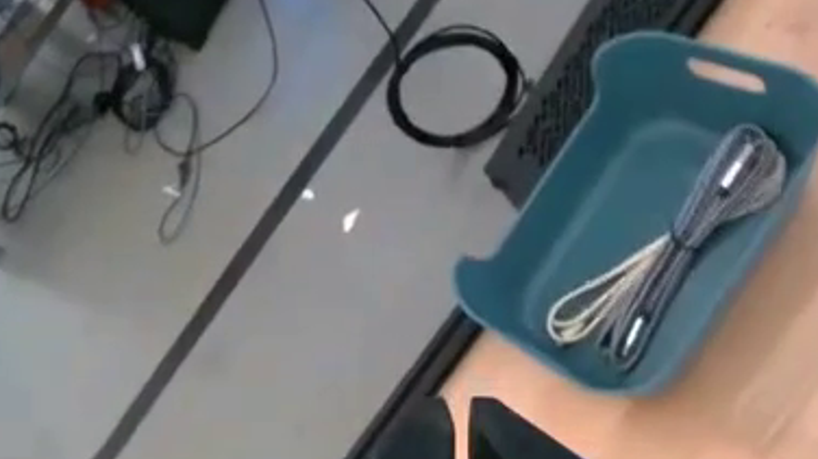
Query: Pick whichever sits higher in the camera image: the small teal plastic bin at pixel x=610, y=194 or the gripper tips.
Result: In the camera image, the small teal plastic bin at pixel x=610, y=194 appears higher than the gripper tips.
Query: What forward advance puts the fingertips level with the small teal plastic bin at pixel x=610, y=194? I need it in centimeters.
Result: The small teal plastic bin at pixel x=610, y=194 is 38.0cm ahead.
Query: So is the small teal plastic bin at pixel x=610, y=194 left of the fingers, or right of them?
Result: Right for the small teal plastic bin at pixel x=610, y=194.
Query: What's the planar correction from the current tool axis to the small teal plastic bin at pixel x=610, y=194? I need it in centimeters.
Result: The sideways and vertical offset from the gripper's axis to the small teal plastic bin at pixel x=610, y=194 is 14.1cm to the right and 4.2cm down.
